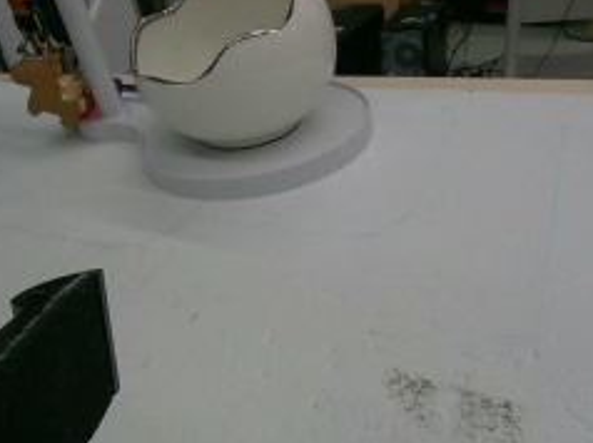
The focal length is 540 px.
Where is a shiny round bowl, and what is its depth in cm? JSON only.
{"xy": [235, 51], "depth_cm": 29.6}
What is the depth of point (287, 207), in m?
0.320
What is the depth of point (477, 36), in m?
2.400
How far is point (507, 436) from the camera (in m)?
0.184
